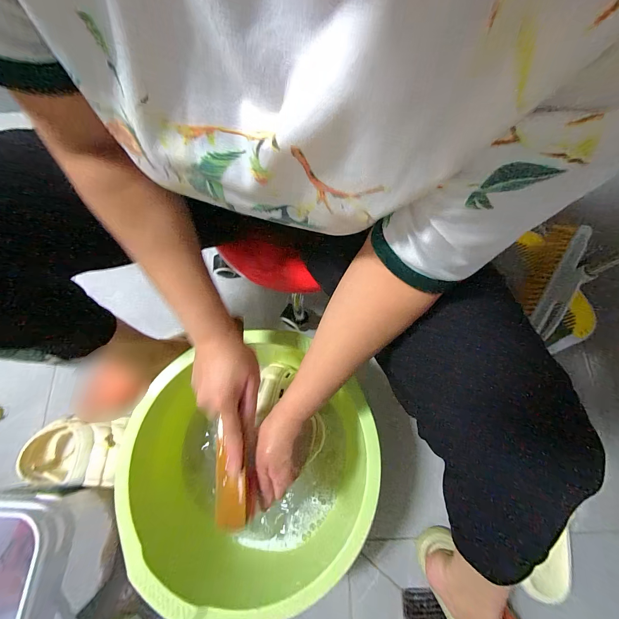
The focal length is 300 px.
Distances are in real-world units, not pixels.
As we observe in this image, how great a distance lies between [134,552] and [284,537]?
0.218m

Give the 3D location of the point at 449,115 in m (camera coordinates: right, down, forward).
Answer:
(0.059, -0.082, 0.121)

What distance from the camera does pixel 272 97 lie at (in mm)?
150

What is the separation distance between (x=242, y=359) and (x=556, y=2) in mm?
338

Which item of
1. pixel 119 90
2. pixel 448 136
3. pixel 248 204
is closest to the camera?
pixel 448 136

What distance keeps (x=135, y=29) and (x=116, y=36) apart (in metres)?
0.012

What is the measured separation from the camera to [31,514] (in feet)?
1.362

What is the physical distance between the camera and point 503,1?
0.091 meters

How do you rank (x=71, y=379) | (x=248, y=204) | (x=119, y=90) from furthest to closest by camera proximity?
(x=71, y=379) → (x=248, y=204) → (x=119, y=90)

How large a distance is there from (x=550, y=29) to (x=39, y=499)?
680mm

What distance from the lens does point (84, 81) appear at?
0.571ft

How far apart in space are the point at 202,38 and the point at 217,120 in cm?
4.0

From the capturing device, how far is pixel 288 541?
493 millimetres

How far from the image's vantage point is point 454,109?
4.67 inches

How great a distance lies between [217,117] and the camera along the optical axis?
0.174 meters

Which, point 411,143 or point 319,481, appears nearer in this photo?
point 411,143

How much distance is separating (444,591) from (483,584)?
0.254 feet

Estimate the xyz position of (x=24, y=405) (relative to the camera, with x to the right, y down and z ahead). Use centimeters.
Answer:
(-60.6, 20.3, 65.6)

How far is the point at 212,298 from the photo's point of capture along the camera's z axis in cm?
33.3

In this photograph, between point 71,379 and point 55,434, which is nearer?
point 55,434

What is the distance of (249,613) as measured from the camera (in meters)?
0.383

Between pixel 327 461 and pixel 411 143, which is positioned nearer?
pixel 411 143

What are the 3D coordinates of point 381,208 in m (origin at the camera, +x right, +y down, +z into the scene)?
(0.045, -0.063, 0.182)
